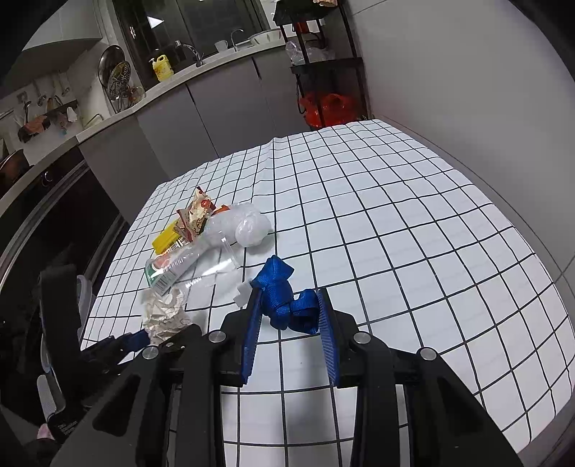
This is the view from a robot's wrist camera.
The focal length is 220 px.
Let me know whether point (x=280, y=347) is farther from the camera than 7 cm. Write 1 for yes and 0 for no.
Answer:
1
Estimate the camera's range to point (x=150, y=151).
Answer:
98.9 cm
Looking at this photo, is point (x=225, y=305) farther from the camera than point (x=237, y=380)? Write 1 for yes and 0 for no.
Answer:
1
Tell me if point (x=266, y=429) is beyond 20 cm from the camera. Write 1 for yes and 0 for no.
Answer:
0
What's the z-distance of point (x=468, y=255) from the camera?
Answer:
17.6 cm
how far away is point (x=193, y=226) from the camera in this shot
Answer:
25.6 cm
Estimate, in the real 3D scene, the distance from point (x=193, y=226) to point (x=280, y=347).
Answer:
17.6 cm
